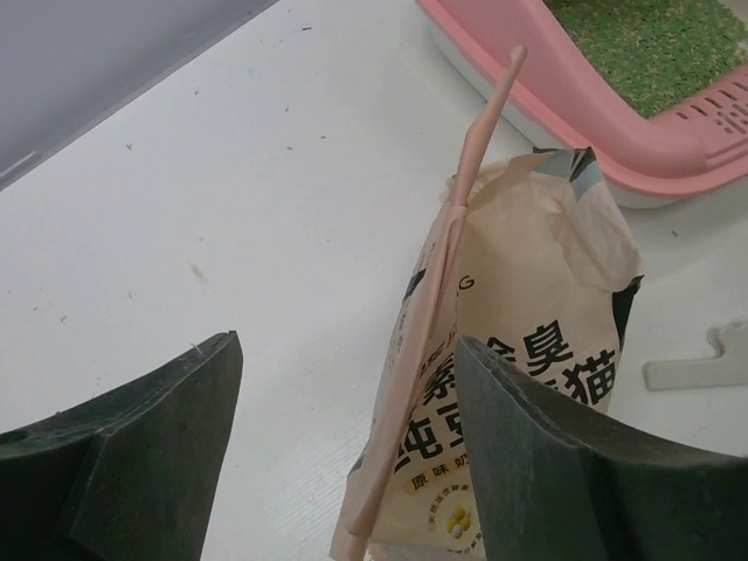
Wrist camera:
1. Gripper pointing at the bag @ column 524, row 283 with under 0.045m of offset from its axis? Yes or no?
no
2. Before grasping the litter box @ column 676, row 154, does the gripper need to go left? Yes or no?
no
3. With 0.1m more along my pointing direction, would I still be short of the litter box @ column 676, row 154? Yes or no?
yes
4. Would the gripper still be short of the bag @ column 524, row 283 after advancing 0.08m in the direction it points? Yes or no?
no
